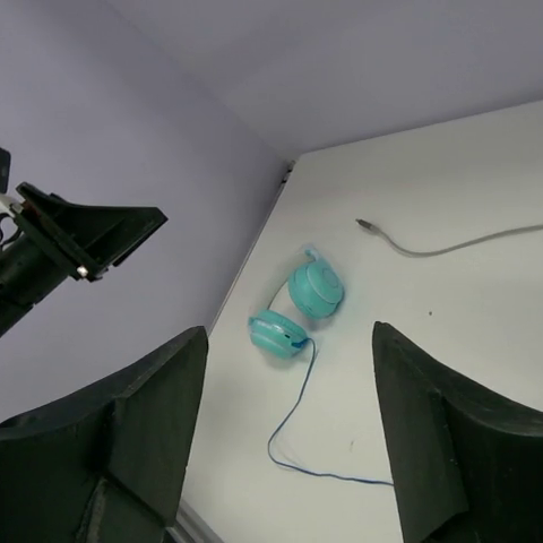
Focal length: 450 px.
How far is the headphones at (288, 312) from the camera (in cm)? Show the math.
Actual size ≈ 15.8 cm
Opposite edges: (259, 346), (330, 265)
Size in the image = sqrt((330 - 259)^2 + (346 - 265)^2) = 108 px
Distance = focal length * actual size / size in the image = 450 * 15.8 / 108 = 65.8 cm
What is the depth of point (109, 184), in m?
0.82
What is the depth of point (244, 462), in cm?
63.9
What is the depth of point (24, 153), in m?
0.73
